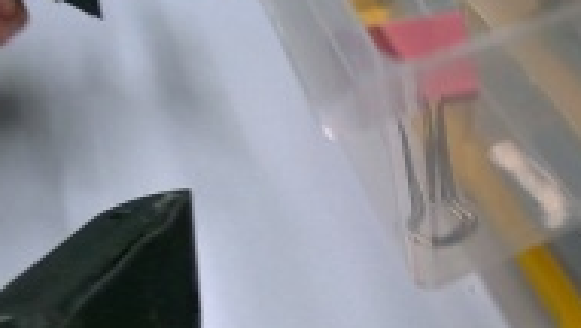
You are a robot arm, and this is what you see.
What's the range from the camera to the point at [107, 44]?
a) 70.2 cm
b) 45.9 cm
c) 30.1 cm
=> b
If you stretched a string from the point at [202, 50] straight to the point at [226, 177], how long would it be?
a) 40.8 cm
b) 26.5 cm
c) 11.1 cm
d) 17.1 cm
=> c
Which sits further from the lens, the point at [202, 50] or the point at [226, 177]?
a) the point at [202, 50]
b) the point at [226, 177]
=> a
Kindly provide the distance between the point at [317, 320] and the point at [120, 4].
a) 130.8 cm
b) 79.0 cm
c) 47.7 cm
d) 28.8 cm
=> d
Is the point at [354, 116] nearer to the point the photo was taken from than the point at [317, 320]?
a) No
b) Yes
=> b
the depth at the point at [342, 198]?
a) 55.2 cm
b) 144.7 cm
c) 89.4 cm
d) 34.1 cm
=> d
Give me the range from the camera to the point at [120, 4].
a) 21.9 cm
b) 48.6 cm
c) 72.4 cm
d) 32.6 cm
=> b
